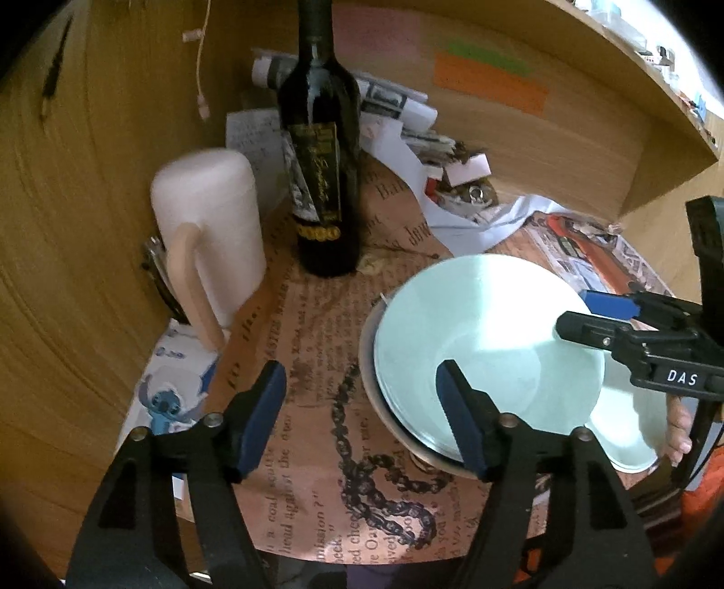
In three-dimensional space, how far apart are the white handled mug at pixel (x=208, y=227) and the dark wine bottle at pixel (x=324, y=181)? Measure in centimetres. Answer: 10.6cm
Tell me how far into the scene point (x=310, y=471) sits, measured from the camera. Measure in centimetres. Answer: 14.9cm
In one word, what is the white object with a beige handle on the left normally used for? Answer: drinking
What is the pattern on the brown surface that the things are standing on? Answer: printed text
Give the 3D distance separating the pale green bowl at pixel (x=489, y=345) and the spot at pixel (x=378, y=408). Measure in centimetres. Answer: 9.8cm
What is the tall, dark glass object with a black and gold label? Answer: a wine bottle
